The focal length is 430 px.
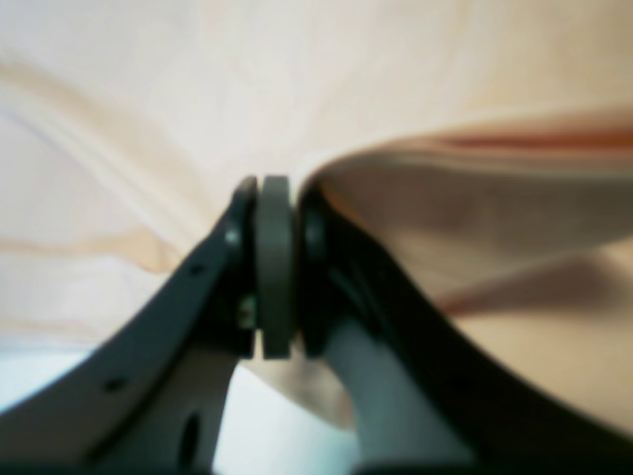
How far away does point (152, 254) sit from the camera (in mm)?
232

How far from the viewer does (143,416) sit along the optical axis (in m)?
0.05

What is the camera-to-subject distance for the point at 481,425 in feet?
0.18

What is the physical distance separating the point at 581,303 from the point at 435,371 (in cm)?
13.5

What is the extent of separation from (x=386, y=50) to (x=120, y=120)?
0.16 metres

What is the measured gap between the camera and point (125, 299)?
0.23 metres

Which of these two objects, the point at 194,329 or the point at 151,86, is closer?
the point at 194,329

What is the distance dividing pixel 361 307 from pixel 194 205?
16.7 cm

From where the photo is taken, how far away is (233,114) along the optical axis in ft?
0.74

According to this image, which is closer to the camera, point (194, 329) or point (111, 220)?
point (194, 329)

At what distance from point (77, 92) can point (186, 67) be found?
0.274 feet

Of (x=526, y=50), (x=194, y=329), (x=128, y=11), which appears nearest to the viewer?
(x=194, y=329)

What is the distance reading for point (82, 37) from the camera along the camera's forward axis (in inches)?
10.66

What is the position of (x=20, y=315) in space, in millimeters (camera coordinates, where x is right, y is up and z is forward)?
(-182, -48, 255)

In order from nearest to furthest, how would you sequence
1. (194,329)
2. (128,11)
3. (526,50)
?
(194,329) → (526,50) → (128,11)

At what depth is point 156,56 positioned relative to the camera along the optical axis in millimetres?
247

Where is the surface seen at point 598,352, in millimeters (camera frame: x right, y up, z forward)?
(107, -43, 172)

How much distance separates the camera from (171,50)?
0.24 m

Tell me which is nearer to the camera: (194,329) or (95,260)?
(194,329)

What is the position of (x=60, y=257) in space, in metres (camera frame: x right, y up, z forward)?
(-0.155, -0.012, 0.252)

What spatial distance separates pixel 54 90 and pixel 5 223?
9.3cm

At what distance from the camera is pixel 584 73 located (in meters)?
0.18

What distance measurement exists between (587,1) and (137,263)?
9.55 inches
